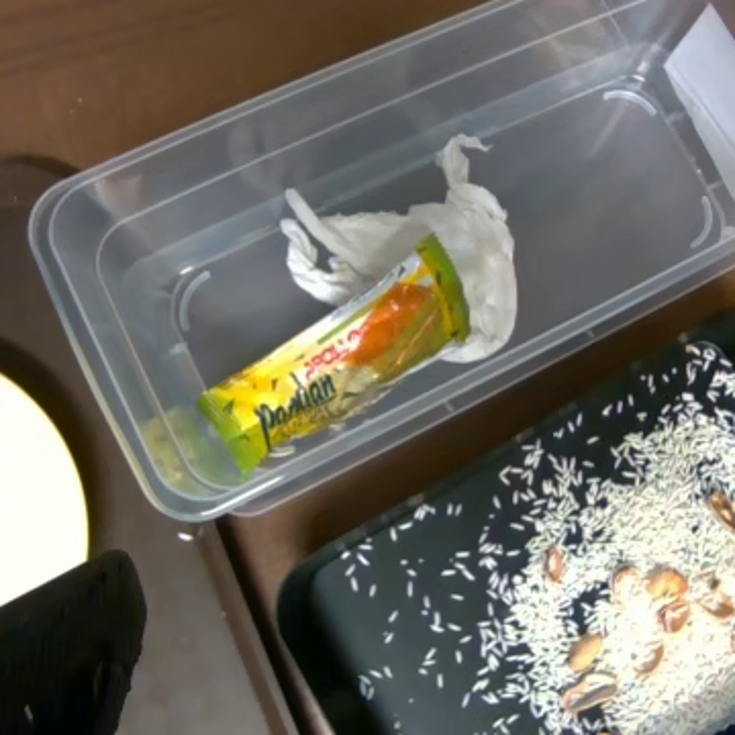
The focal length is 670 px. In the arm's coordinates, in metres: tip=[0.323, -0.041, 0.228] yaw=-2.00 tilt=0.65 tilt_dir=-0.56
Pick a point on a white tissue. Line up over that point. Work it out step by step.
White tissue: at (368, 237)
Going straight down, the gripper lands at: (412, 538)
Offset right in the image ≈ -0.025 m
Offset up in the image ≈ 0.140 m
Image right, in the arm's axes = (cos(yaw), sin(yaw)) = (cos(-2.00), sin(-2.00)) = (-0.416, -0.909)
Image up, in the arm's axes = (-sin(yaw), cos(yaw)) = (0.909, -0.416)
Move = offset right × image right + offset up × image up = -0.025 × (-0.416, -0.909) + 0.140 × (0.909, -0.416) = (0.138, -0.036) m
Goal = tip + move = (0.323, -0.041) + (0.138, -0.036) = (0.461, -0.077) m
Length of the move = √(0.138² + (-0.036)²) = 0.143 m
Lined up before the move (within 0.02 m)? 0.143 ≥ 0.02, so no
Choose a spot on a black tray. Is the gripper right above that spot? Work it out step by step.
Black tray: at (327, 635)
Going straight down, the gripper lands at: (412, 538)
Offset right in the image ≈ -0.040 m
Offset up in the image ≈ -0.046 m
Image right, in the arm's axes = (cos(yaw), sin(yaw)) = (cos(-2.00), sin(-2.00)) = (-0.416, -0.909)
Image up, in the arm's axes = (-sin(yaw), cos(yaw)) = (0.909, -0.416)
Move = offset right × image right + offset up × image up = -0.040 × (-0.416, -0.909) + (-0.046) × (0.909, -0.416) = (-0.025, 0.055) m
Goal = tip + move = (0.323, -0.041) + (-0.025, 0.055) = (0.298, 0.014) m
Length of the move = √((-0.025)² + 0.055²) = 0.060 m
Lined up (within 0.02 m)? 0.060 ≥ 0.02, so no
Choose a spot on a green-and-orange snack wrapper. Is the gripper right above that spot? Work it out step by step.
Green-and-orange snack wrapper: at (386, 333)
Going straight down, the gripper lands at: (412, 538)
Offset right in the image ≈ -0.014 m
Offset up in the image ≈ 0.091 m
Image right, in the arm's axes = (cos(yaw), sin(yaw)) = (cos(-2.00), sin(-2.00)) = (-0.416, -0.909)
Image up, in the arm's axes = (-sin(yaw), cos(yaw)) = (0.909, -0.416)
Move = offset right × image right + offset up × image up = -0.014 × (-0.416, -0.909) + 0.091 × (0.909, -0.416) = (0.089, -0.025) m
Goal = tip + move = (0.323, -0.041) + (0.089, -0.025) = (0.412, -0.066) m
Length of the move = √(0.089² + (-0.025)²) = 0.092 m
Lined up (within 0.02 m)? 0.092 ≥ 0.02, so no
